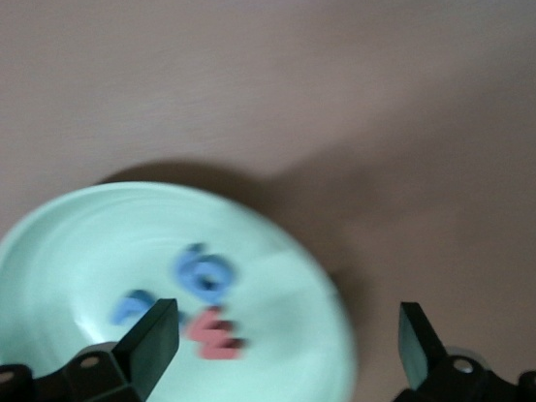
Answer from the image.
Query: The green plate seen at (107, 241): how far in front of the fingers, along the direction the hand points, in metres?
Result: about 0.046 metres
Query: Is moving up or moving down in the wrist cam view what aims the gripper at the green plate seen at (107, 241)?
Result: up
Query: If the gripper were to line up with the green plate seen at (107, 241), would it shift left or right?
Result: left
